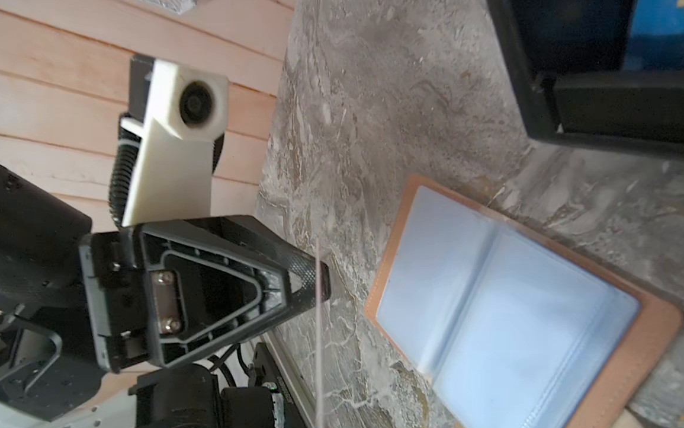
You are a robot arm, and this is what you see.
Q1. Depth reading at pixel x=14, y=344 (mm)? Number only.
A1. 247

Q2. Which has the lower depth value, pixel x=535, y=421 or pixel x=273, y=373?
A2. pixel x=535, y=421

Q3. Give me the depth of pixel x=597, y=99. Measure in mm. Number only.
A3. 148

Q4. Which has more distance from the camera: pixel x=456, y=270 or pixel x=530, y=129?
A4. pixel x=456, y=270

